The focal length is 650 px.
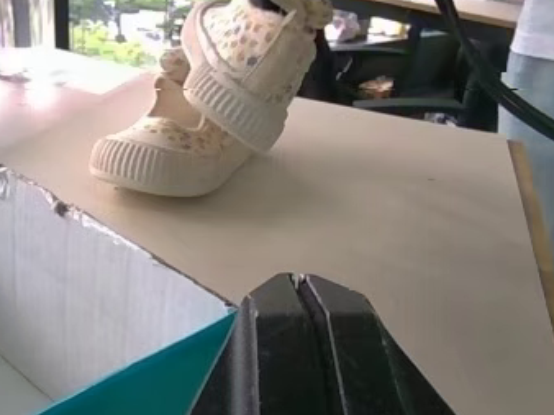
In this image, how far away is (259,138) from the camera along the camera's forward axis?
0.419m

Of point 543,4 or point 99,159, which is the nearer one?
point 99,159

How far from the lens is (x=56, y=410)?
12.8 centimetres

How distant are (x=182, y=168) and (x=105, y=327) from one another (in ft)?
0.707

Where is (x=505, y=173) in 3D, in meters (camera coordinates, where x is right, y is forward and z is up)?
(0.207, 0.605, 0.030)

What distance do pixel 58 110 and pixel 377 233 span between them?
0.328 m

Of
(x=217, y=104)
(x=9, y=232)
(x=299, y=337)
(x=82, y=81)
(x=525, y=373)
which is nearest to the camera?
(x=299, y=337)

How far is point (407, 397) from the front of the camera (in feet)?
0.217

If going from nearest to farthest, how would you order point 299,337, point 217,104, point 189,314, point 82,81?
point 299,337
point 189,314
point 217,104
point 82,81

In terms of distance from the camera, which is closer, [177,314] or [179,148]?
[177,314]

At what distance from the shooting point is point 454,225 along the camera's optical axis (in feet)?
1.508

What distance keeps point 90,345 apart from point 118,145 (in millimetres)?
215

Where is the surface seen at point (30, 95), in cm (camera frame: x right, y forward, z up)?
(-23.7, 62.5, 10.7)

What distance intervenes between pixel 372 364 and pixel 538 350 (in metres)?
0.292

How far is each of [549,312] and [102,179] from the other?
281 millimetres

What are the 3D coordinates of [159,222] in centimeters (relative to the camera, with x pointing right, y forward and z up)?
(-7.3, 40.5, -1.0)

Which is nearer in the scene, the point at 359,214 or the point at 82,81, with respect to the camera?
the point at 359,214

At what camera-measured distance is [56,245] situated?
0.219m

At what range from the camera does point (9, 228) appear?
237 millimetres

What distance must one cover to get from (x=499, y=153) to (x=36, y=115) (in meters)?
0.444

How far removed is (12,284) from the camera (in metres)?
0.246

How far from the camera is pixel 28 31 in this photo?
0.656 meters

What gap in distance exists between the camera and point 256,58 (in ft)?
1.303
